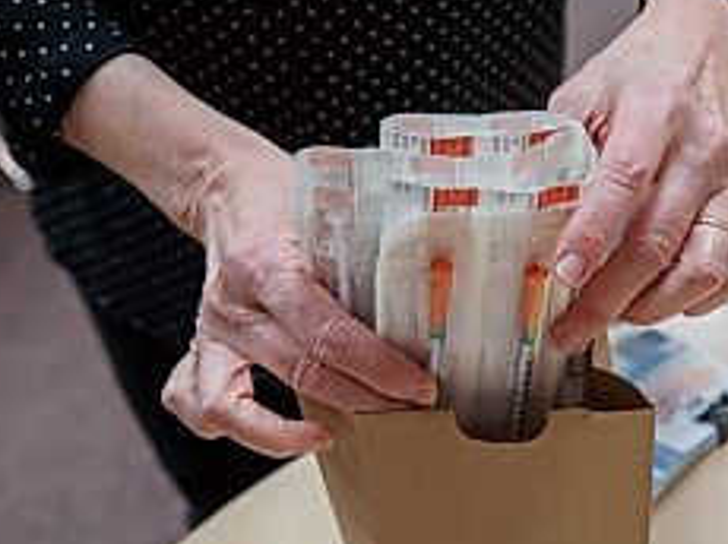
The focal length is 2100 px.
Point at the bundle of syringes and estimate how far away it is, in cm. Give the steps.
Pixel: (457, 254)
Opposite edges: (387, 118), (539, 431)
Apparent size = √((539 − 387)² + (431 − 118)²) = 348 px
Physical size ≈ 14.0 cm
Distance from the camera = focal length × physical size ÷ apparent size = 2100 × 14.0 ÷ 348 = 84.5 cm
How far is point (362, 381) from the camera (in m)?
0.859
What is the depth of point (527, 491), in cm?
88.2
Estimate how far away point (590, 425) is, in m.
0.865
